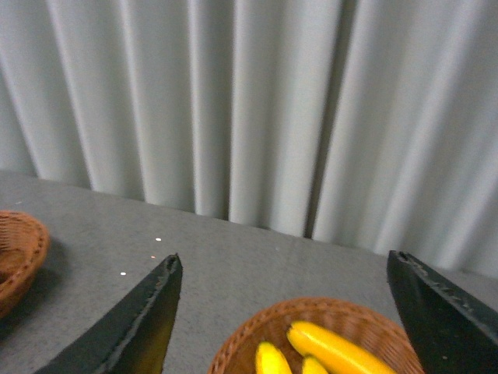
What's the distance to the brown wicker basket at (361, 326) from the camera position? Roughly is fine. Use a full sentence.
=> The camera sees the brown wicker basket at (361, 326) at a depth of 371 millimeters.
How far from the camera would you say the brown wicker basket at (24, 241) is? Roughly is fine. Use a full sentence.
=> The depth at the brown wicker basket at (24, 241) is 499 millimeters.
